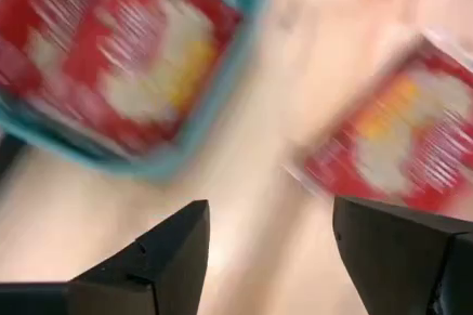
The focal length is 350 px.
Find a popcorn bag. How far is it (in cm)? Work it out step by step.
Pixel: (409, 148)
Endpoints: (364, 98), (463, 187)
Size in the image = √((463 − 364)² + (187 − 98)²) = 133 px
Real size ≈ 9.7 cm
Depth = focal length × real size ÷ size in the image = 350 × 9.7 ÷ 133 = 25.5 cm
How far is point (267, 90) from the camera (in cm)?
29.7
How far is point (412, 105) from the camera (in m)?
0.273
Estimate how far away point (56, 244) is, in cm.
25.8
